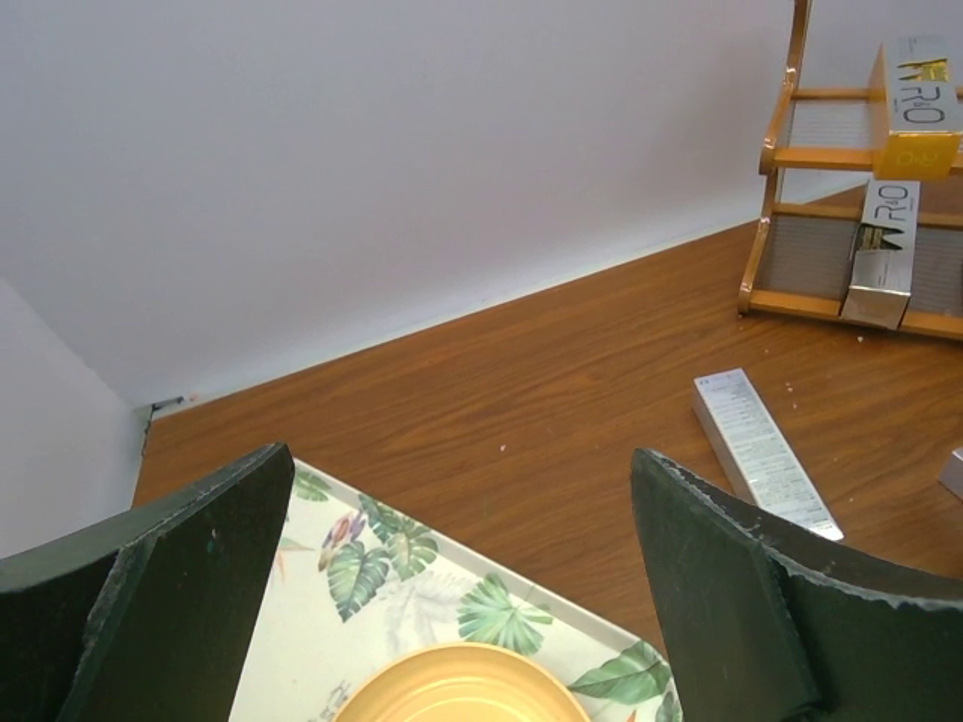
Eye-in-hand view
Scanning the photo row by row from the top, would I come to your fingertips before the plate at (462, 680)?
yes
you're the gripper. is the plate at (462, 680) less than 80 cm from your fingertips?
yes
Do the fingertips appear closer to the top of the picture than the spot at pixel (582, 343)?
no
